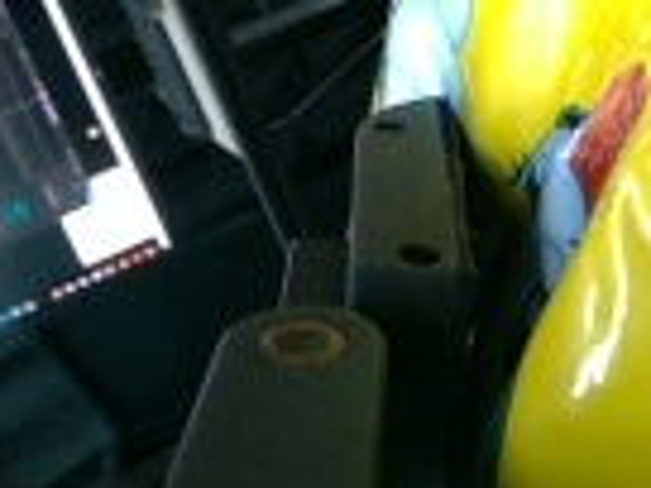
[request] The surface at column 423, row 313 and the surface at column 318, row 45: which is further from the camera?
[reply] The more distant is the surface at column 318, row 45.
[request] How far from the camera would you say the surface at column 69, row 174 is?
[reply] That's 1.81 m.
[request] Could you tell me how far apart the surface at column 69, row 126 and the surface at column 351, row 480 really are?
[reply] That's roughly 1.80 m.
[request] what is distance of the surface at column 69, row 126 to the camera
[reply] About 1.80 m from the camera.
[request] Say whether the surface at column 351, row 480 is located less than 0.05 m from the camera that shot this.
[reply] no
